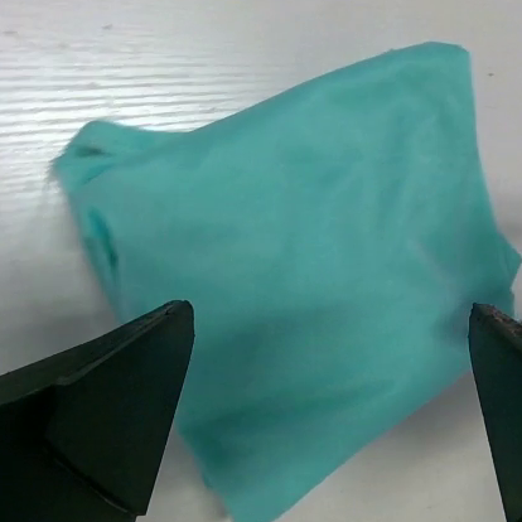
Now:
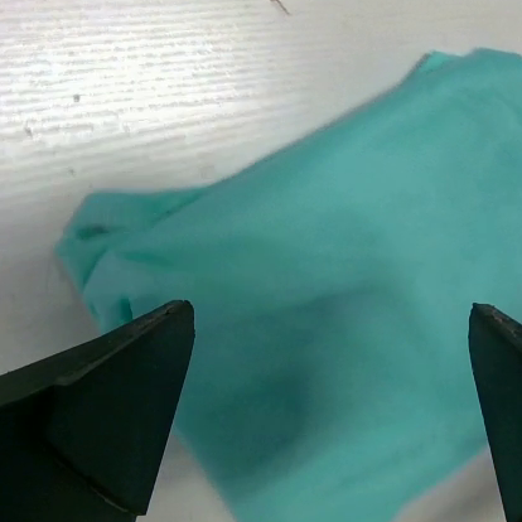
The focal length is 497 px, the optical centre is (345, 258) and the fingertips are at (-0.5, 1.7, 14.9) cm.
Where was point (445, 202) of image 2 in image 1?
[395, 162]
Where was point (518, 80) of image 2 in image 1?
[461, 69]
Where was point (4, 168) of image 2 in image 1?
[39, 74]
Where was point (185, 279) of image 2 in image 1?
[167, 208]
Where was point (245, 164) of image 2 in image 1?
[240, 107]
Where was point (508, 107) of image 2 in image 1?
[451, 89]
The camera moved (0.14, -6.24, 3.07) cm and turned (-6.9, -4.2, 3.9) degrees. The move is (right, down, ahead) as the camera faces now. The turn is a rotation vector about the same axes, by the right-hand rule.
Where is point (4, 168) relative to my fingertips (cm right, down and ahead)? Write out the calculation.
Match in image 1: (39, 74)
Lens distortion: small
Corrected for the turn = (39, 74) rotated by (6.9, 4.2, -3.9) degrees = (60, 33)
Disparity in y = 33 - 168 = -135 px
Pixels from centre = 33 - 258 = -225 px
Depth = (focal length × move down - pixels from centre × move ahead) / disparity = (497 × (-6.24) - (-225) × 3.07) / (-135) = (-3101.28 - (-690.75)) / (-135) = -2410.53 / (-135) = 17.9 cm
Right of the camera ≈ -12.5 cm
Down from the camera ≈ -3.3 cm
From the fingertips = (right, down, depth) - fingertips = (-12.5, -3.3, 17.9) - (-0.5, 1.7, 14.9) = (-12.0, -5.0, 3.0) cm
Between the fingers? no
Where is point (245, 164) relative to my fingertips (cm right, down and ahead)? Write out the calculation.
Match in image 1: (240, 107)
Lens distortion: small
Corrected for the turn = (240, 107) rotated by (6.9, 4.2, -3.9) degrees = (261, 48)
Disparity in y = 48 - 164 = -116 px
Pixels from centre = 48 - 258 = -210 px
Depth = (focal length × move down - pixels from centre × move ahead) / disparity = (497 × (-6.24) - (-210) × 3.07) / (-116) = (-3101.28 - (-644.7)) / (-116) = -2456.58 / (-116) = 21.2 cm
Right of the camera = (x - centre x) × depth / focal length = (245 - 345) × 21.2 / 497 = -4.3 cm
Down from the camera = (y - centre y) × depth / focal length = (164 - 258) × 21.2 / 497 = -4.0 cm
From the fingertips = (right, down, depth) - fingertips = (-4.3, -4.0, 21.2) - (-0.5, 1.7, 14.9) = (-3.8, -5.7, 6.3) cm
Between the fingers? no
